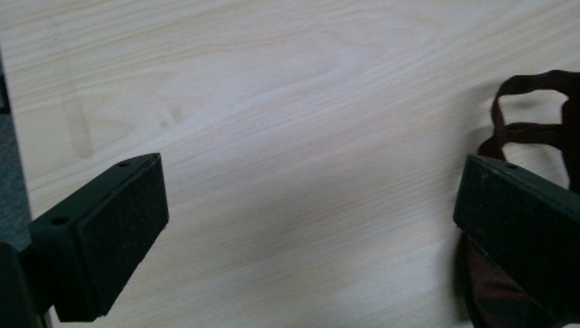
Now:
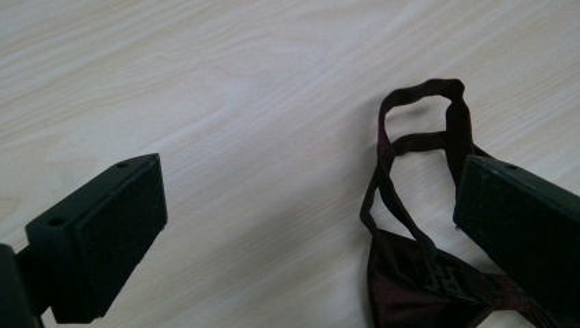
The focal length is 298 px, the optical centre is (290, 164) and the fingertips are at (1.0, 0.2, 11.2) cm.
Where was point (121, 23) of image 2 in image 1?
out of view
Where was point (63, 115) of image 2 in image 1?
[180, 54]
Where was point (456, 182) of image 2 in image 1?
[570, 175]
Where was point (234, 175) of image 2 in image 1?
[336, 136]
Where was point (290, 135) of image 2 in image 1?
[395, 107]
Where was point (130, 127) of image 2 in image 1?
[241, 75]
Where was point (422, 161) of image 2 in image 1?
[524, 153]
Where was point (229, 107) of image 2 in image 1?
[338, 71]
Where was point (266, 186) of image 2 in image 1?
[366, 151]
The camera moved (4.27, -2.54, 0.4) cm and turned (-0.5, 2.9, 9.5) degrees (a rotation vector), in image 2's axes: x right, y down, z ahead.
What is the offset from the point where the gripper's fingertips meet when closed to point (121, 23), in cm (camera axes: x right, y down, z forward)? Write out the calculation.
In image 1: out of view, so can't triangulate
Estimated depth ~ 17.0 cm
Right of the camera ~ -9.8 cm
Down from the camera ~ -8.1 cm
Offset = (right, down, depth) - fingertips = (-9.8, -8.1, 17.0) - (1.0, 0.2, 11.2) = (-10.8, -8.3, 5.8) cm
Between the fingers? no
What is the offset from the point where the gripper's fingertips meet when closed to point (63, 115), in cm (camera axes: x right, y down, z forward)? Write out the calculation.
In image 1: (180, 54)
Lens distortion: small
Corrected for the turn = (180, 54) rotated by (0.5, -2.9, -9.5) degrees = (145, 70)
Shift in x = 145 - 63 = 82 px
Pixels from centre = 145 - 290 = -145 px
Depth = (focal length * move right - pixels from centre * move ahead) / shift = (298 * 4.27 - (-145) * 0.4) / 82 = (1272.46 - (-58)) / 82 = 1330.46 / 82 = 16.2 cm
Right of the camera ~ -12.5 cm
Down from the camera ~ -2.7 cm
Offset = (right, down, depth) - fingertips = (-12.5, -2.7, 16.2) - (1.0, 0.2, 11.2) = (-13.5, -2.9, 5.0) cm
Between the fingers? no
